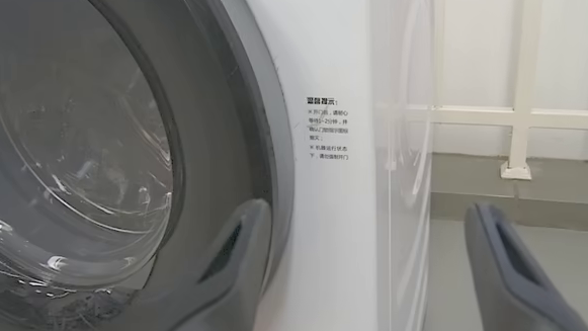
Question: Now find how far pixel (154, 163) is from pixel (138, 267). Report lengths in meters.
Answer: 0.095 metres

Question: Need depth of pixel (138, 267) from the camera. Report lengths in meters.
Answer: 0.460 metres

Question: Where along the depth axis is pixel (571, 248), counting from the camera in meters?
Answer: 0.987 metres

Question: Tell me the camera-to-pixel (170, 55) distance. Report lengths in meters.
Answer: 0.323 metres

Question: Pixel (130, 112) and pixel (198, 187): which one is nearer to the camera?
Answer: pixel (198, 187)

